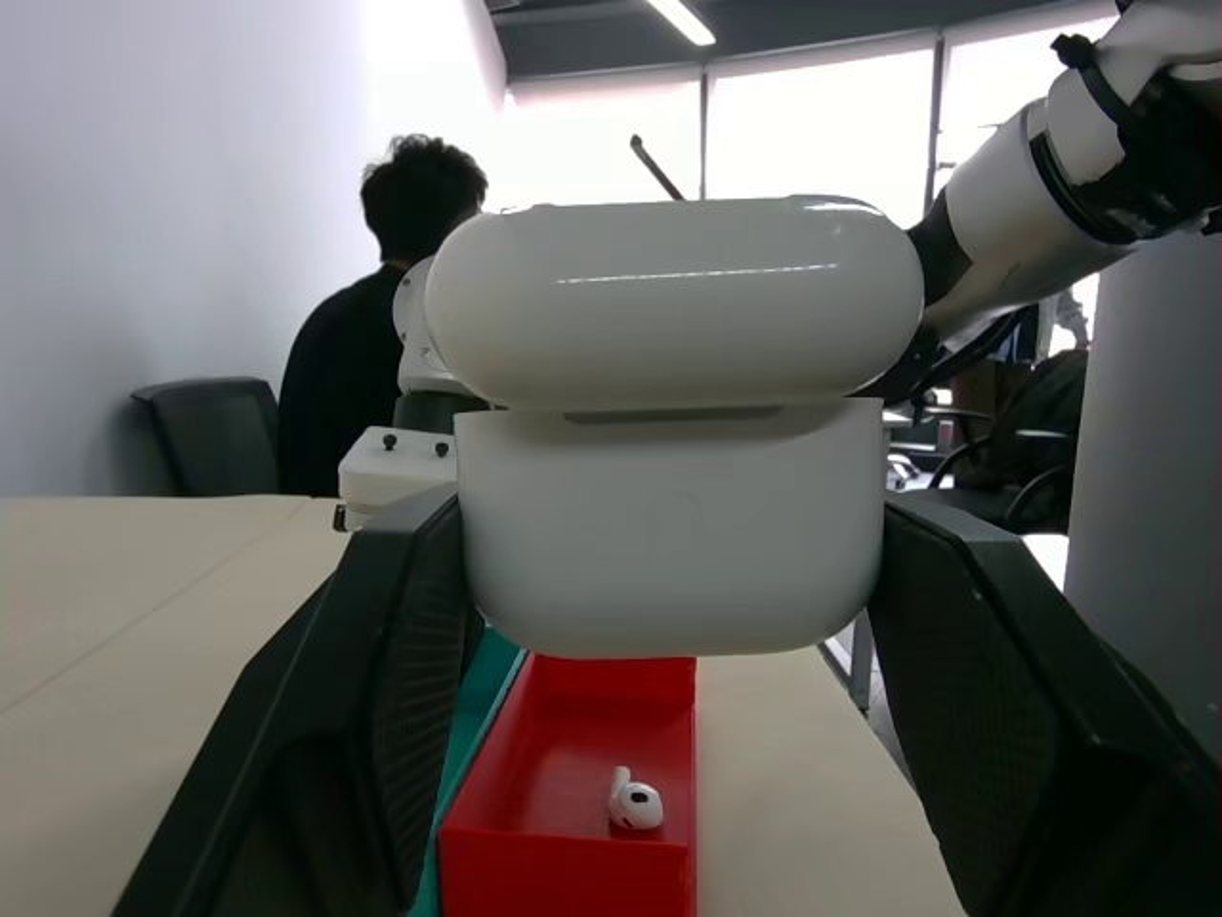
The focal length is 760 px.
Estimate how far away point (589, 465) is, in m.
0.085
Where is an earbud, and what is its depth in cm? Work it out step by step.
Pixel: (634, 807)
Endpoints: (610, 798), (659, 798)
Span in pixels = 659 - 610 = 49 px
Physical span ≈ 2.0 cm
Depth = focal length · physical span / span in pixels = 760 · 2.0 / 49 = 31.0 cm
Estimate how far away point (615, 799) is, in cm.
29.9
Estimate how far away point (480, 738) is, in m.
0.282
